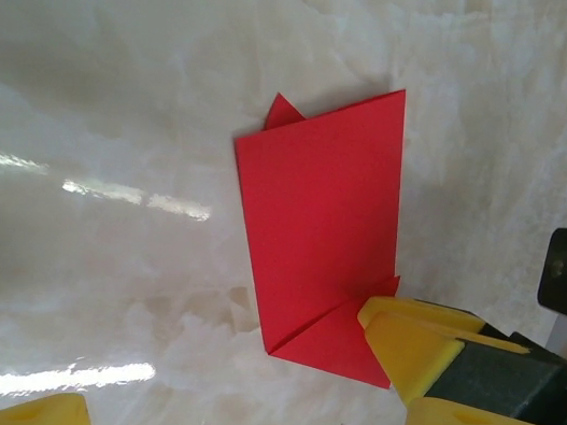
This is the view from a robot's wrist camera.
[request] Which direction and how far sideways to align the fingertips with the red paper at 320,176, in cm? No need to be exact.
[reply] 3 to the right
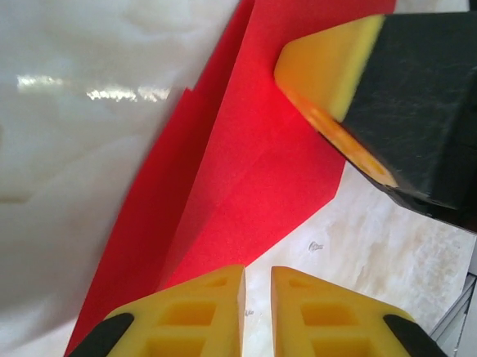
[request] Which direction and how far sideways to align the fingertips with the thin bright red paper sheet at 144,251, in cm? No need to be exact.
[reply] 4 to the left
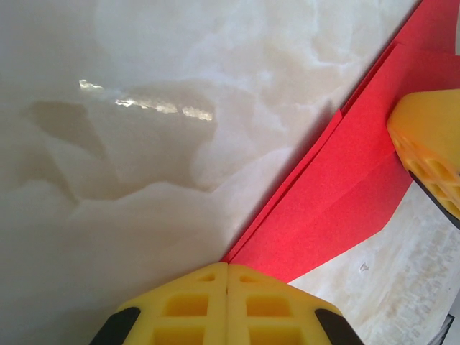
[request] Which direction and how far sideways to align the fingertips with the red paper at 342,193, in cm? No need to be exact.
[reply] 5 to the right
